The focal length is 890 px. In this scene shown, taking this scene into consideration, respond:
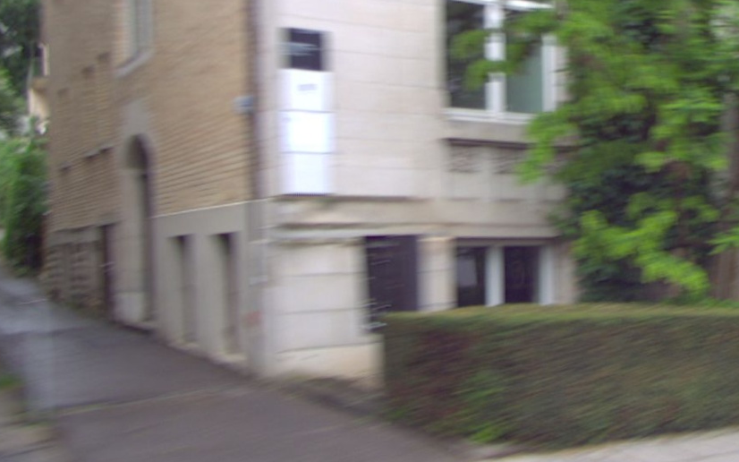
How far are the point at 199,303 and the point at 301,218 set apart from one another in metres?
3.10

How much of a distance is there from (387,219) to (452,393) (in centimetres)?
378

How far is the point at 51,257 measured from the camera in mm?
22417

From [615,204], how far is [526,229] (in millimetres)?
1412

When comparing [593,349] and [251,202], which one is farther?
[251,202]

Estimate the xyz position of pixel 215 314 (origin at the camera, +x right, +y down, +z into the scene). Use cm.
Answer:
(-195, 105, 1173)

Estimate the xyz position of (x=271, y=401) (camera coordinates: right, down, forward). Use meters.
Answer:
(-0.93, 1.61, 8.80)

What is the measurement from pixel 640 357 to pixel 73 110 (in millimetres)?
15796

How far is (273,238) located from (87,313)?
1015cm

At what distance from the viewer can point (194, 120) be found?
12489 mm

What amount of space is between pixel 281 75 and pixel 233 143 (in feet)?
5.39

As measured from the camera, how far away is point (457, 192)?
421 inches

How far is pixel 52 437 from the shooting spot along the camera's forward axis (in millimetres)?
7837

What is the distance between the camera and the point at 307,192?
983 centimetres

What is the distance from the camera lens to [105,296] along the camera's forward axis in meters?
17.3

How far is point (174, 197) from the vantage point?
1339 cm

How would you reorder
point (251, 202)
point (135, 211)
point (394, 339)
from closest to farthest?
point (394, 339)
point (251, 202)
point (135, 211)

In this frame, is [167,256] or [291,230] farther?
[167,256]

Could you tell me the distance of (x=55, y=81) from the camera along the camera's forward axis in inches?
854

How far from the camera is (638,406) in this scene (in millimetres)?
6939

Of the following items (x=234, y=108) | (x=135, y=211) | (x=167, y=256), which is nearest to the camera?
(x=234, y=108)

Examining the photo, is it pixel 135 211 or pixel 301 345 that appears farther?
pixel 135 211

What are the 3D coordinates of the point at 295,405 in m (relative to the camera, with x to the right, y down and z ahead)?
(-0.68, 1.61, 8.61)
